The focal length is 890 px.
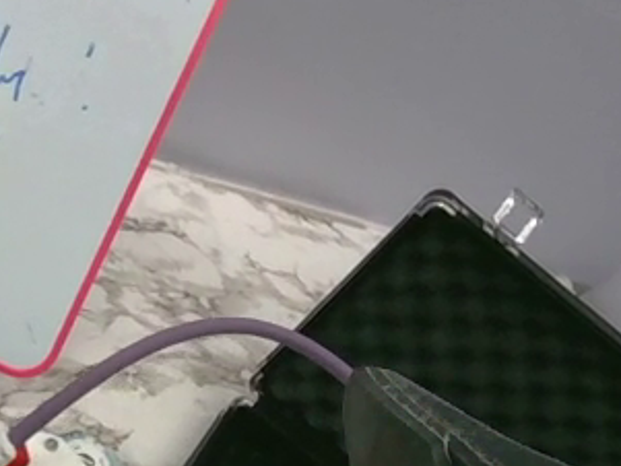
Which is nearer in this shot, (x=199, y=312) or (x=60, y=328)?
(x=60, y=328)

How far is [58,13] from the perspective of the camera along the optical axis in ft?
1.774

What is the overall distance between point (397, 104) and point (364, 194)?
12.3 centimetres

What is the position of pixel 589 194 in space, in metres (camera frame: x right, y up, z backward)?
(0.287, 0.039, -1.024)

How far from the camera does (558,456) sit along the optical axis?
65.3 cm

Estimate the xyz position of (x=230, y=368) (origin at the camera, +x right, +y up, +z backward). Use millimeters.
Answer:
(-67, -111, -732)

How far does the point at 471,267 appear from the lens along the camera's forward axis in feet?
2.003

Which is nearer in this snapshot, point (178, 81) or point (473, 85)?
point (178, 81)

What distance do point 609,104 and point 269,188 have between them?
1.077 feet

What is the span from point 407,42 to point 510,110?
0.145m

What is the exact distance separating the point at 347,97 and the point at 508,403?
0.327m

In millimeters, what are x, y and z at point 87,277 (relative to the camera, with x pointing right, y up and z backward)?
(-145, -29, -567)

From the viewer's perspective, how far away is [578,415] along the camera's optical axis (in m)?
0.635

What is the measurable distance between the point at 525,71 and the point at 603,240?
30.8cm

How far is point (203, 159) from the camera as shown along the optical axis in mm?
867

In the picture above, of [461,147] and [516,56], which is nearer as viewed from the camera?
[516,56]

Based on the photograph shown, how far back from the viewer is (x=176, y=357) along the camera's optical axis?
704 millimetres

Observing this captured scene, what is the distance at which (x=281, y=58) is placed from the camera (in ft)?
2.600

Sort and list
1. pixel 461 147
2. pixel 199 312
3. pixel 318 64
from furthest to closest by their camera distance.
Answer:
pixel 461 147 > pixel 318 64 > pixel 199 312

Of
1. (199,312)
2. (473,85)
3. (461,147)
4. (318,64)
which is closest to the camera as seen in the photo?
(199,312)

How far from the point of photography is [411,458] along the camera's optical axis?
12.1 centimetres

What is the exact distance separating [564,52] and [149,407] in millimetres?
487

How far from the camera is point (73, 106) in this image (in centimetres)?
55.0
